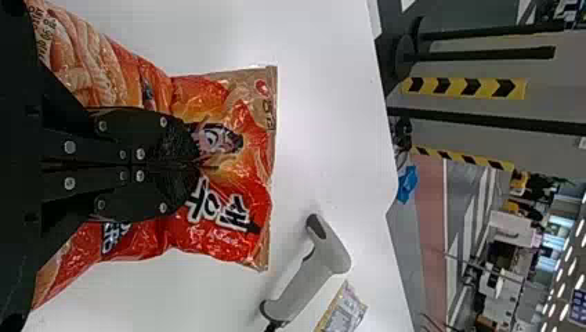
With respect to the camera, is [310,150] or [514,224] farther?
[514,224]

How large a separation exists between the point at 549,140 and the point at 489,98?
448 mm

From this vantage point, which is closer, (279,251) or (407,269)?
(279,251)

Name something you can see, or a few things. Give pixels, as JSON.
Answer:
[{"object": "snack bag", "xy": [242, 187]}]

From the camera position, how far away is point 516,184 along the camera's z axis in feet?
30.071

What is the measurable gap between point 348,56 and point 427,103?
81.69 inches

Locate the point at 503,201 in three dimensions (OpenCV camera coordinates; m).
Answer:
(6.220, 1.084, 8.778)

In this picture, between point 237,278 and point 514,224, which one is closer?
point 237,278

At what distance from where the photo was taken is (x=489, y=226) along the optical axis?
27.794 feet

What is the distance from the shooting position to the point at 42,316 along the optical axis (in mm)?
236

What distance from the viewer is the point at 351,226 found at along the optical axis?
591 millimetres

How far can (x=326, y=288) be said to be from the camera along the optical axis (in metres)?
0.577

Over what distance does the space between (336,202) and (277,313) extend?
8.18 inches

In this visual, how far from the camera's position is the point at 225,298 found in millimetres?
378

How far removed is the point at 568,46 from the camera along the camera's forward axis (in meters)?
2.016

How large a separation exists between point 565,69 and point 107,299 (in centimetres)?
254.4

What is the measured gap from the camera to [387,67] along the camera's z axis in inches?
84.12

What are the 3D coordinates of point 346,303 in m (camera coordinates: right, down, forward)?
(0.113, 0.297, 0.638)
